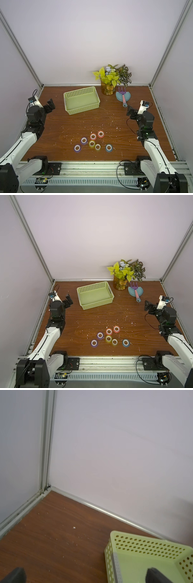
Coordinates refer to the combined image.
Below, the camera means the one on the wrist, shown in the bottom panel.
How far ahead, along the approach direction, is the light green storage box at <146, 545> from the gripper fingers in millimetres? 226 millimeters
Is the light green storage box at <146, 545> on the gripper's right or left side? right
